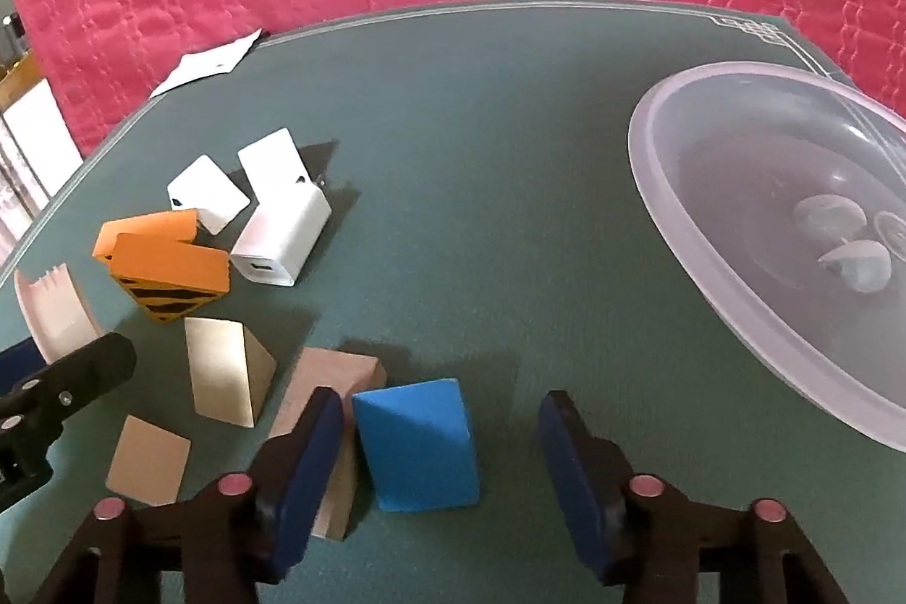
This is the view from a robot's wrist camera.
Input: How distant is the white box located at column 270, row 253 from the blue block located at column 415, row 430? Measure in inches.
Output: Approximately 3.8 in.
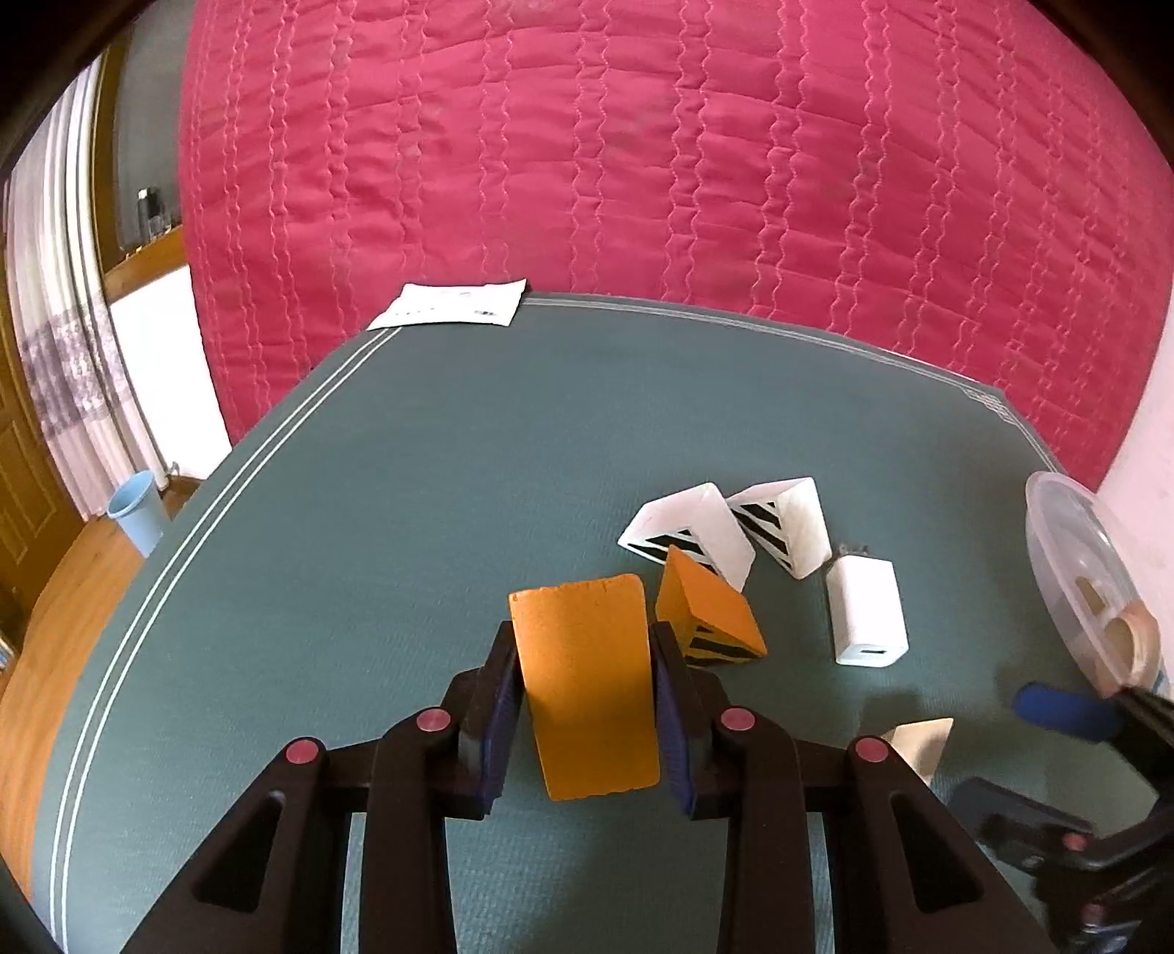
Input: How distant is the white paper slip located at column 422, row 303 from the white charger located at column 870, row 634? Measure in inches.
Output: Approximately 18.3 in.
